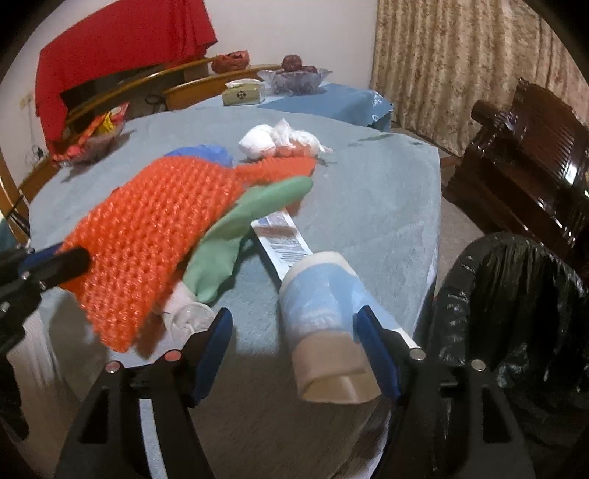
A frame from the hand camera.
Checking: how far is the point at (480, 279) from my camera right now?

Approximately 0.143 metres

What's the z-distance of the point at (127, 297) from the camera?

Approximately 0.101 metres

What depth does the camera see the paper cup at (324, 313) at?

Approximately 0.102 metres

